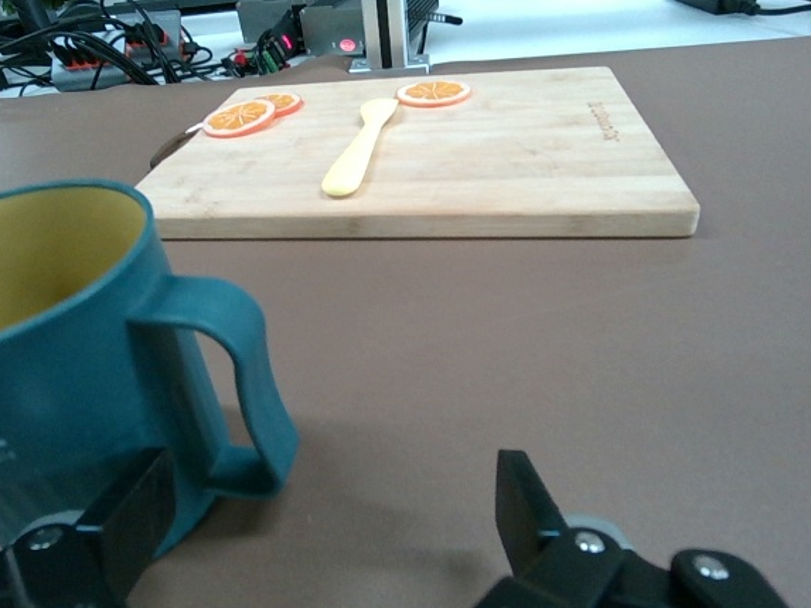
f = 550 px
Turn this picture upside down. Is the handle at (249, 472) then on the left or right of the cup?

Left.

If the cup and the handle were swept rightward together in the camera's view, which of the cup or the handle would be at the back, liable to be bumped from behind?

The cup.

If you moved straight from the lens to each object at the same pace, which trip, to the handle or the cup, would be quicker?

The cup.

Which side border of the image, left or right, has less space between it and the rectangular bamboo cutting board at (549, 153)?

Right.

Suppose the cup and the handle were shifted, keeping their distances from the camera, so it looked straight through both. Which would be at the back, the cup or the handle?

The handle.

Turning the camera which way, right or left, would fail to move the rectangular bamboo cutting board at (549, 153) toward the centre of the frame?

Left.

